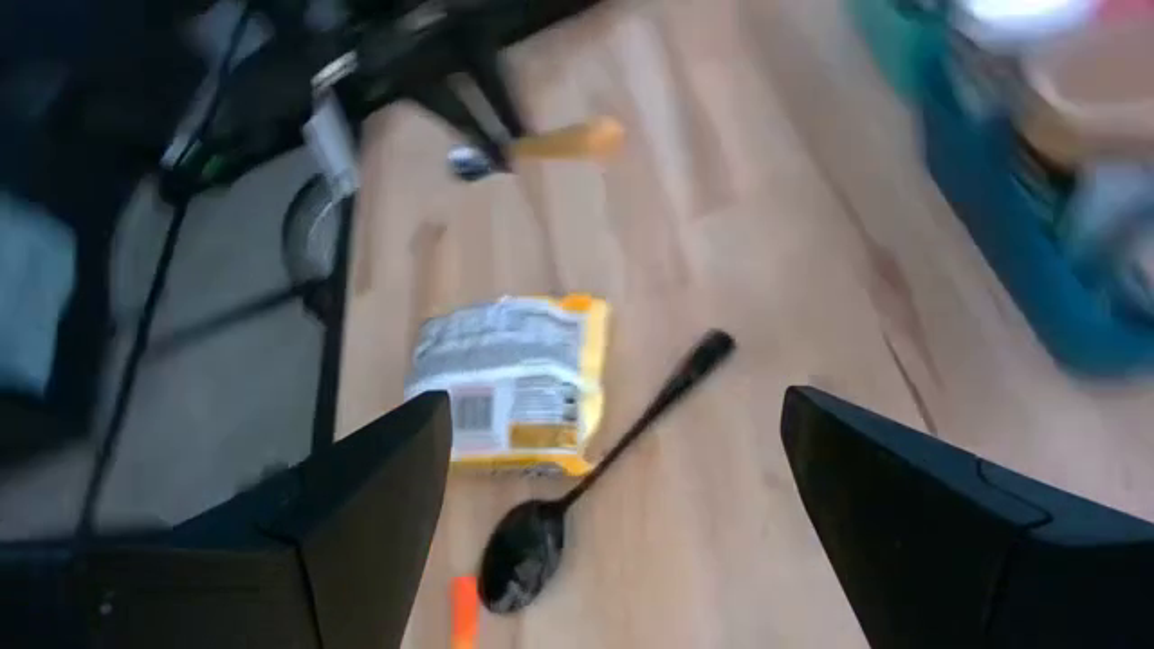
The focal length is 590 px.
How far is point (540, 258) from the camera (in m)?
0.43
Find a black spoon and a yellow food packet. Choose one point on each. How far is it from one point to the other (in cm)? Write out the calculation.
Black spoon: pixel (527, 541), depth ~ 31.9 cm
Yellow food packet: pixel (511, 352), depth ~ 34.5 cm
Gap in the image plane ~ 10.2 cm
Depth gap = 34.5 - 31.9 = 2.6 cm
Distance = sqrt(gap in the image plane**2 + depth gap**2) = sqrt(10.2**2 + 2.6**2) = 10.5 cm
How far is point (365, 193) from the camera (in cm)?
55.4
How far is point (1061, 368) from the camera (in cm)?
27.1
